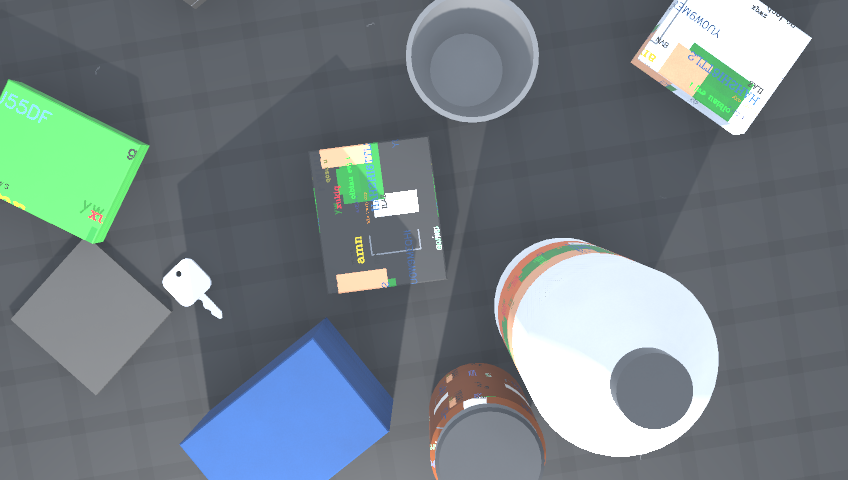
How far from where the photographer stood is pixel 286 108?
30.62 inches

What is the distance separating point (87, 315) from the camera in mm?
778

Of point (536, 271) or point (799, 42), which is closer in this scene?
point (536, 271)

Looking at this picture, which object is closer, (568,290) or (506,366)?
(568,290)

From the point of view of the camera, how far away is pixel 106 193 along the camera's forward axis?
0.754m

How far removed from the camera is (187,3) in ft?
2.451

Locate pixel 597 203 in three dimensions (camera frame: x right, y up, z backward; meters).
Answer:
(0.111, 0.023, -0.781)

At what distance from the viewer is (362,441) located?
689mm

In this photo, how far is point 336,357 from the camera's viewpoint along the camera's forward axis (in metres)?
0.708

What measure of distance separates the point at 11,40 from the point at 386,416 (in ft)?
1.109

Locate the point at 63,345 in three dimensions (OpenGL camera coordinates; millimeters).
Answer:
(-230, -67, -779)

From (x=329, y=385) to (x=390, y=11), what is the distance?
0.805 ft

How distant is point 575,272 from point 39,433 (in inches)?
15.99

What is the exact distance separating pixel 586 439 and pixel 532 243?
0.837 feet

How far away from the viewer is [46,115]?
751mm

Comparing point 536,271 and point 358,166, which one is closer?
point 536,271

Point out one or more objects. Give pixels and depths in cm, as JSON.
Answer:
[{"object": "box", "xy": [295, 415], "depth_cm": 68.8}]

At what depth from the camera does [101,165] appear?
2.469 ft
